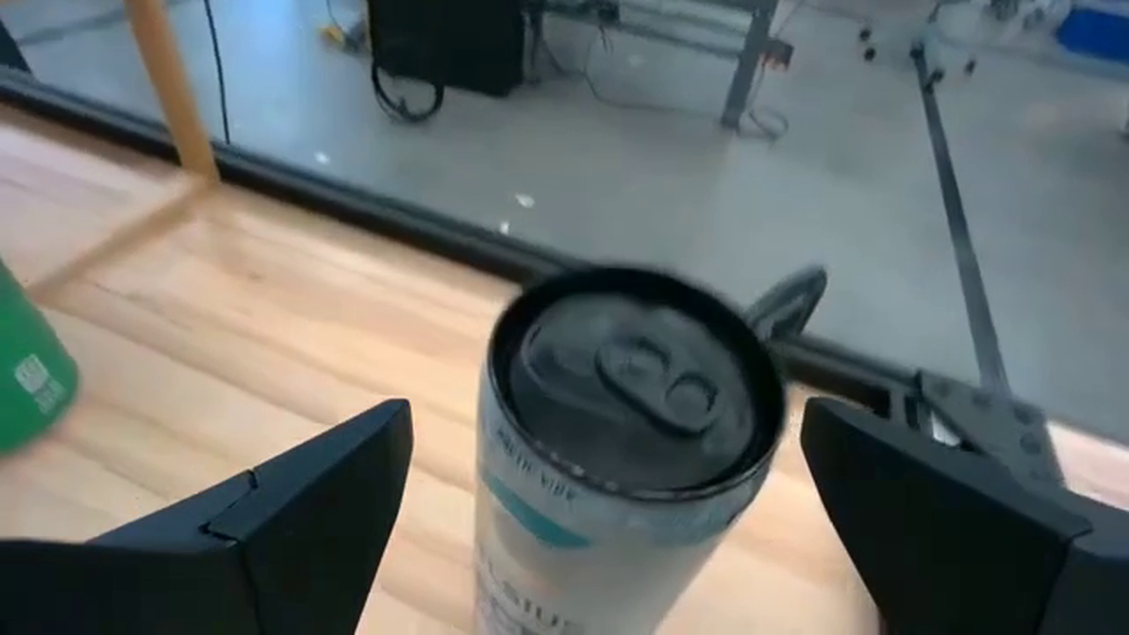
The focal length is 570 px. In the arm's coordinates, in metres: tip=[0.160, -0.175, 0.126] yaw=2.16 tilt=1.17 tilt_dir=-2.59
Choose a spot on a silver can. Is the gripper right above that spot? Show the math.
Silver can: pixel (630, 433)
Where the gripper would land: (613, 417)
Gap right in the image ~ 0.000 m
Gap up in the image ~ -0.012 m
Image right, in the arm's axes = (cos(yaw), sin(yaw)) = (cos(2.16), sin(2.16)) = (-0.556, 0.831)
Image up, in the arm's axes = (-sin(yaw), cos(yaw)) = (-0.831, -0.556)
Move = gap right * image right + gap up * image up = 0.000 * (-0.556, 0.831) + (-0.012) * (-0.831, -0.556) = (0.010, 0.007) m
New position = tip + move = (0.160, -0.175) + (0.010, 0.007) = (0.170, -0.168) m
Distance to move = sqrt(0.010**2 + 0.007**2) = 0.012 m
Lined up (within 0.02 m)? 0.012 < 0.02, so yes
